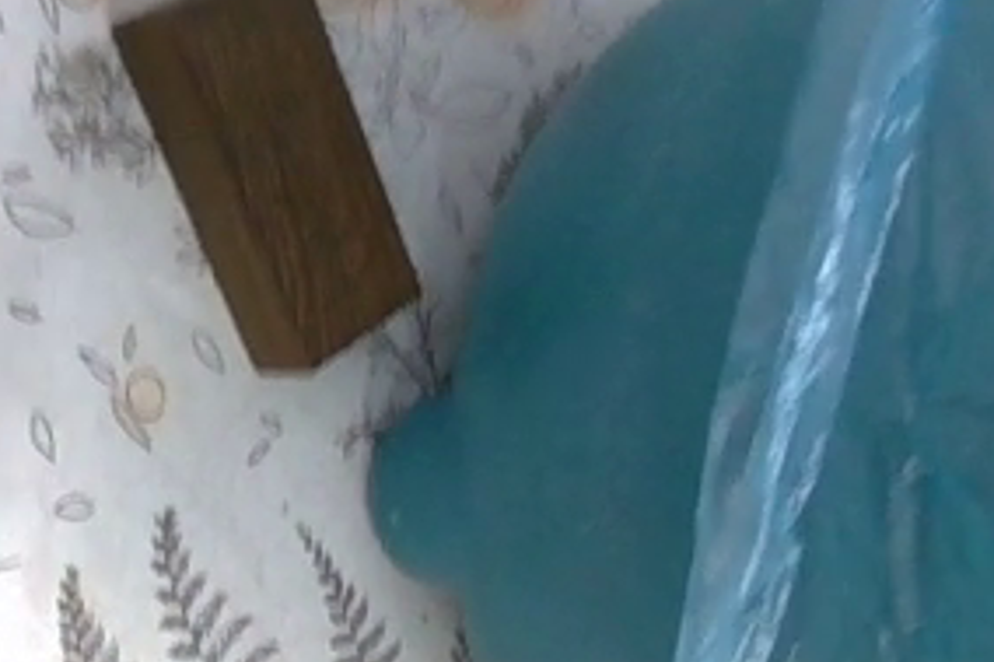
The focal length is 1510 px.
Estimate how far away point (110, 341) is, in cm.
23.1
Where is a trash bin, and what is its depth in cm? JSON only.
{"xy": [558, 506], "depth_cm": 24.4}
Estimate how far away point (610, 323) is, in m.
0.237
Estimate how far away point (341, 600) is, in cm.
27.1
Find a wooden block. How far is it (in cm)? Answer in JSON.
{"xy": [264, 159], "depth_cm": 23.1}
